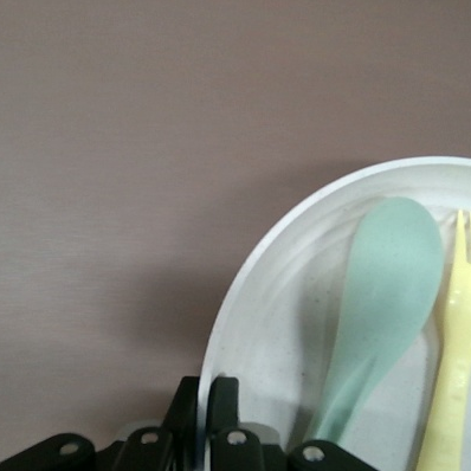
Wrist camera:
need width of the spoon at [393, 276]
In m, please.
0.033 m

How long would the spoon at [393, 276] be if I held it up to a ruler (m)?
0.084 m

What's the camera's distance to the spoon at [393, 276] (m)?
0.177 m

